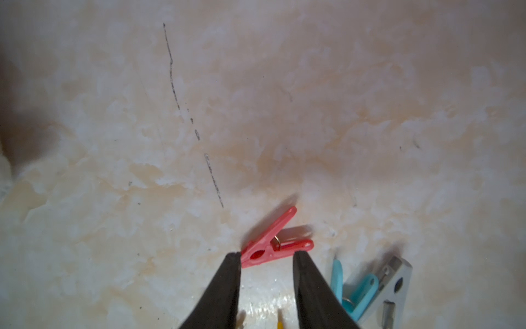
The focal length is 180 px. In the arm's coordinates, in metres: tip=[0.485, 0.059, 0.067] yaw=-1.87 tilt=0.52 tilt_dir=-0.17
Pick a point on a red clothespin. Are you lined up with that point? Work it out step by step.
Red clothespin: pixel (262, 251)
Going straight down, the gripper lands at: (275, 238)
Offset right in the picture ≈ -0.010 m
Offset up in the picture ≈ -0.011 m
Picture right, in the arm's axes = (cos(yaw), sin(yaw)) = (cos(-1.87), sin(-1.87)) = (-0.295, -0.956)
Picture up, in the arm's axes = (-sin(yaw), cos(yaw)) = (0.956, -0.295)
Move = offset right × picture right + offset up × picture up = -0.010 × (-0.295, -0.956) + (-0.011) × (0.956, -0.295) = (-0.008, 0.013) m
Target = tip + move = (0.485, 0.059) + (-0.008, 0.013) = (0.477, 0.072) m
Distance to move = √((-0.008)² + 0.013²) = 0.015 m
Lined up (within 0.02 m)? 0.015 < 0.02, so yes
